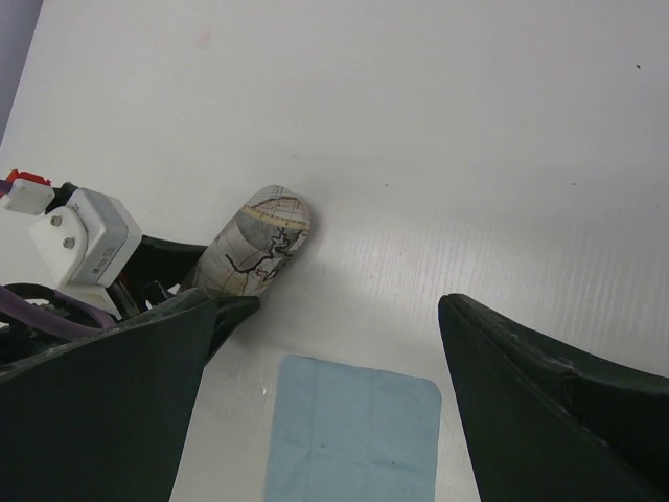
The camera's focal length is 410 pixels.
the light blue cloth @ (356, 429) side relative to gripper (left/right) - right
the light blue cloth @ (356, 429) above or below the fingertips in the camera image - below
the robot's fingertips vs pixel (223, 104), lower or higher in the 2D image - lower
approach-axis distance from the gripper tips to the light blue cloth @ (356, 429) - 14 mm
